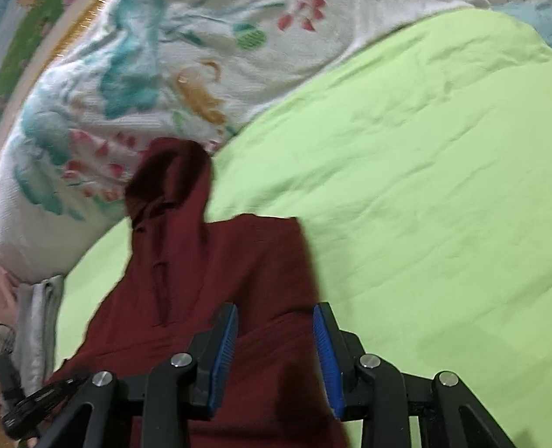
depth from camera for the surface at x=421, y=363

13.2 centimeters

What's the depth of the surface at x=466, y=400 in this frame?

5.0 centimeters

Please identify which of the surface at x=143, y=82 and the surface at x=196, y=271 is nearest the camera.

The surface at x=196, y=271

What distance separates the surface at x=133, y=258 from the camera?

40.0 centimeters

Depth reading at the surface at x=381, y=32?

37.4 centimeters

